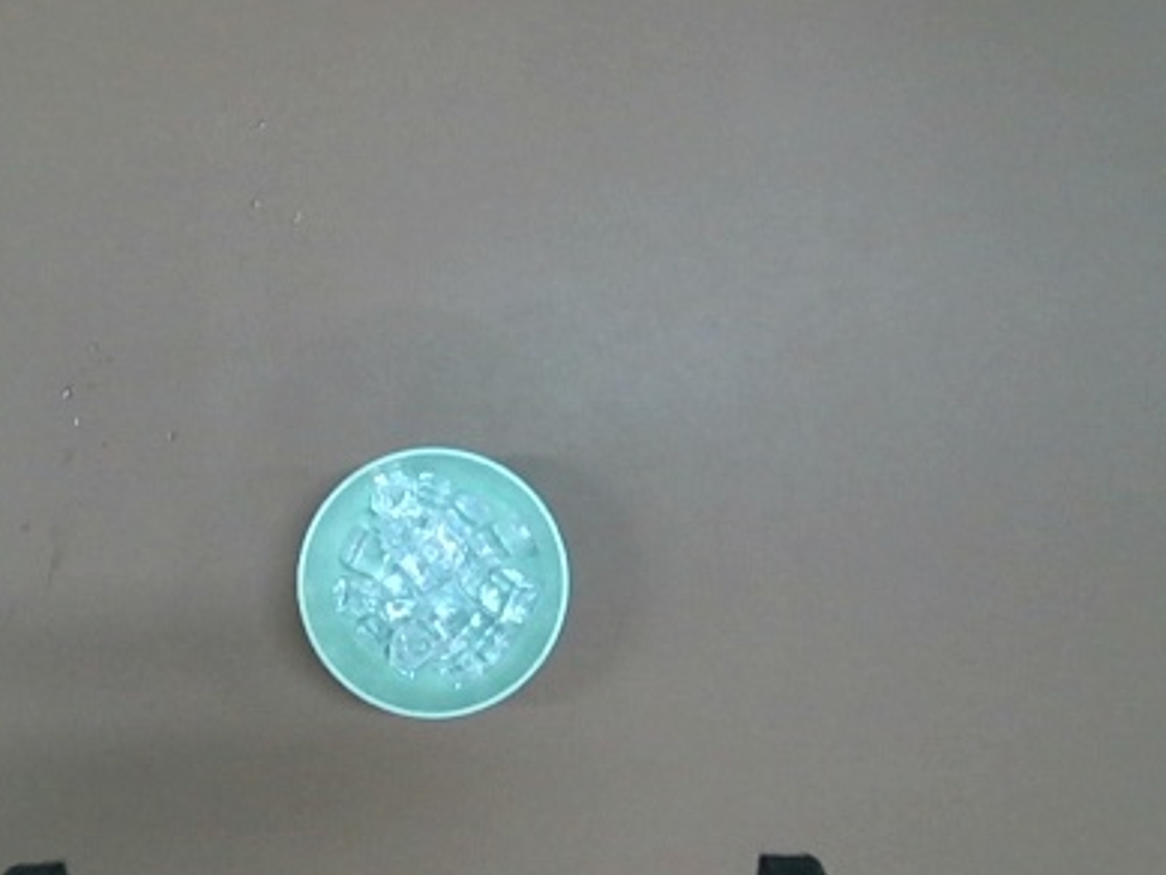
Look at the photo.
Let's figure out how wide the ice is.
roughly 10.1 cm

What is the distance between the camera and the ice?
roughly 60.7 cm

